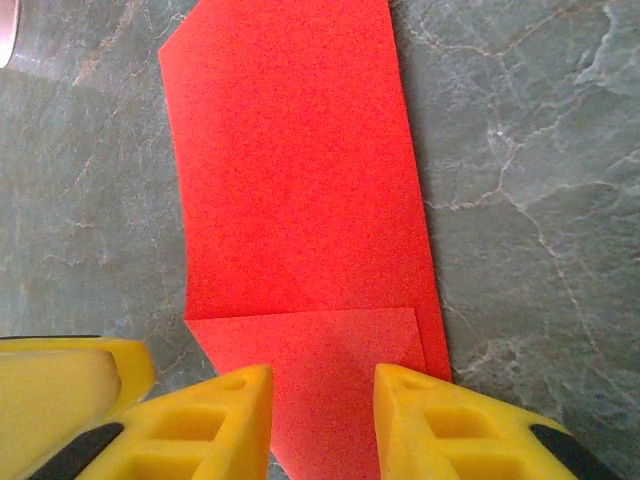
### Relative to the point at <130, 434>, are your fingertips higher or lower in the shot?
higher

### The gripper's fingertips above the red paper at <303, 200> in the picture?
no

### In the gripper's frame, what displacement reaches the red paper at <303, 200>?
left 0.6 centimetres, then up 3.5 centimetres, then forward 3.2 centimetres

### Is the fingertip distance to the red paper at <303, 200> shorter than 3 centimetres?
no

